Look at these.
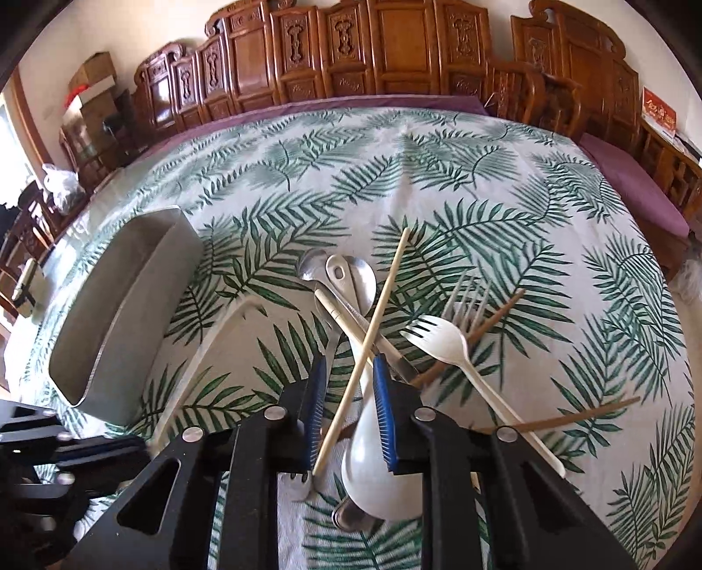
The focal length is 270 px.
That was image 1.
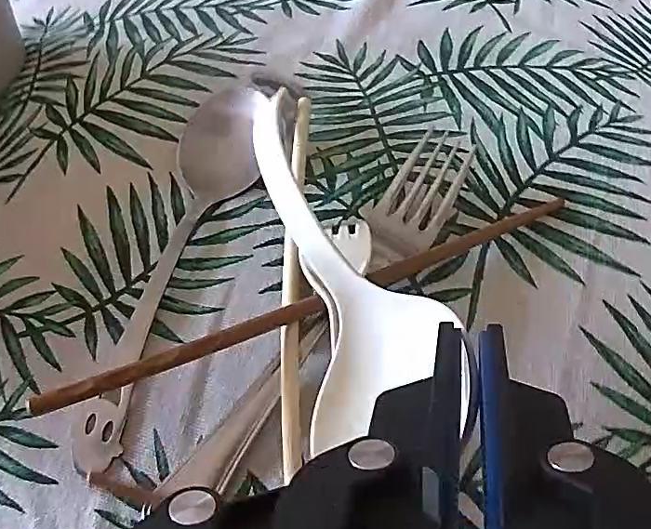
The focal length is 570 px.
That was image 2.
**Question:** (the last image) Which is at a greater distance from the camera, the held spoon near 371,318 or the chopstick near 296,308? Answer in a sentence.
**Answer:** The chopstick lies farther out.

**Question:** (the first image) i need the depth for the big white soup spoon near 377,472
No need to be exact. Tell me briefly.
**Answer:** Depth: 10 cm.

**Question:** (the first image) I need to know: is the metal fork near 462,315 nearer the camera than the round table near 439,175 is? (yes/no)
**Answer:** Yes.

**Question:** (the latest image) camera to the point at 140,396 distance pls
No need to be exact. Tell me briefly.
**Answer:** 18 cm from the camera.

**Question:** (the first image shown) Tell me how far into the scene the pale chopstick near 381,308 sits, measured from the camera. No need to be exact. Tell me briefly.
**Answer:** Roughly 17 cm.

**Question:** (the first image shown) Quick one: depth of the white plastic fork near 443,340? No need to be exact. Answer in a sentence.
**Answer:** It's about 15 cm away.

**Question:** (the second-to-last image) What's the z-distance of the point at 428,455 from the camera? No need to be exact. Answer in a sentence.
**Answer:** The depth is 6 cm.

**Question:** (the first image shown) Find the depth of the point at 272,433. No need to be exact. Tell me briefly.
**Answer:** Maybe 7 cm.

